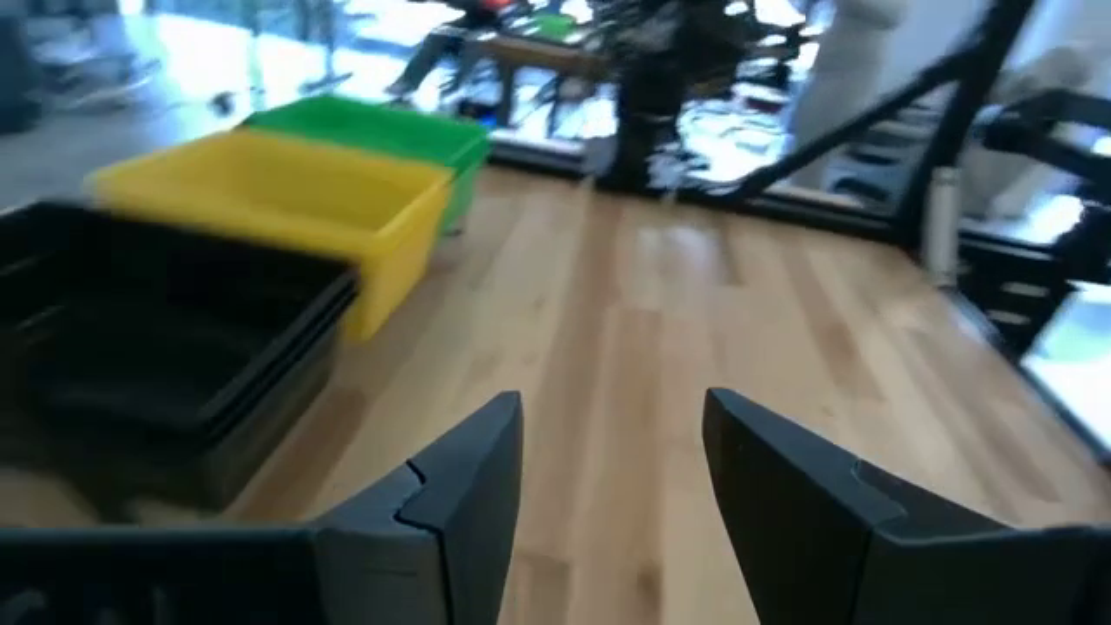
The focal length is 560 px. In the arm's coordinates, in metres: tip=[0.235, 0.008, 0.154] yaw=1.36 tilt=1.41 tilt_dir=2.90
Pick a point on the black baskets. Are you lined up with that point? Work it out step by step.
Black baskets: pixel (157, 348)
Going straight down, the gripper lands: below the picture
Error right in the picture ≈ -0.199 m
Error up in the picture ≈ 0.152 m
Picture right, in the arm's axes = (cos(yaw), sin(yaw)) = (cos(1.36), sin(1.36)) = (0.209, 0.978)
Picture up, in the arm's axes = (-sin(yaw), cos(yaw)) = (-0.978, 0.209)
Move = error right × picture right + error up × picture up = -0.199 × (0.209, 0.978) + 0.152 × (-0.978, 0.209) = (-0.190, -0.163) m
Goal = tip + move = (0.235, 0.008) + (-0.190, -0.163) = (0.045, -0.155) m
Distance to move = √((-0.190)² + (-0.163)²) = 0.250 m
Lined up (within 0.02 m)? 0.250 ≥ 0.02, so no
